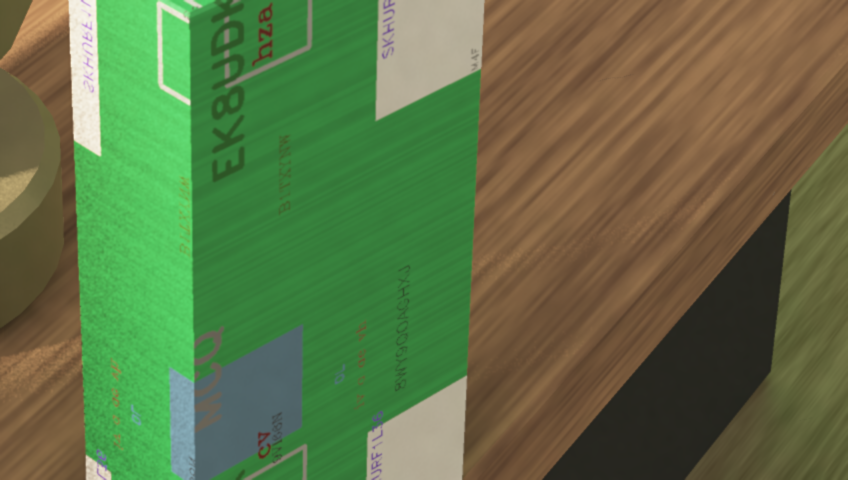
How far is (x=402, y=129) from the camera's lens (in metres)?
0.711

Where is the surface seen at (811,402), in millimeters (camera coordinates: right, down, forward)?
(285, 120, 2347)

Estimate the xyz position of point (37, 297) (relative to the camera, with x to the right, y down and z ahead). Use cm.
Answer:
(-10.3, 1.5, 85.0)

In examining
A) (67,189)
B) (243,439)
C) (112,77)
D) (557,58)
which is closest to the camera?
(112,77)

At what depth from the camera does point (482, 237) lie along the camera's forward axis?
2.886 ft

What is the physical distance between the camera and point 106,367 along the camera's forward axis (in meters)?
0.719

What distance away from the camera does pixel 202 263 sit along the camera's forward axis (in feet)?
2.231

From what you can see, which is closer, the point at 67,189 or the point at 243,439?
the point at 243,439

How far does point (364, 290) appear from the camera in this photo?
0.726m

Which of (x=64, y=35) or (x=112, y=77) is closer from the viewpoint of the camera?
(x=112, y=77)

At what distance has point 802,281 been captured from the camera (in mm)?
2476

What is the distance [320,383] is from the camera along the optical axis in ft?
2.392

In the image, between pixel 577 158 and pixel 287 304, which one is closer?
pixel 287 304

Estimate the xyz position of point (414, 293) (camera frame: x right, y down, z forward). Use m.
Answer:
(-0.002, 0.012, 0.741)

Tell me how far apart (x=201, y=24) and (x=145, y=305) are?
7.8 cm

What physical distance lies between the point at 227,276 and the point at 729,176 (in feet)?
0.845

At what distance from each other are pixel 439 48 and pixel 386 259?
0.171 ft

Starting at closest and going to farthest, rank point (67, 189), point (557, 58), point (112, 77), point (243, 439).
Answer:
point (112, 77) < point (243, 439) < point (67, 189) < point (557, 58)

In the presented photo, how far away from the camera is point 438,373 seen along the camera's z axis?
0.762 metres

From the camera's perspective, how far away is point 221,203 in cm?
67.6

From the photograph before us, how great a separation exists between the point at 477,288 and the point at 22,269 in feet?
0.402

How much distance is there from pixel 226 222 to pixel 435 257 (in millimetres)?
76

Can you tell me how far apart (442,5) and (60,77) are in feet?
0.870
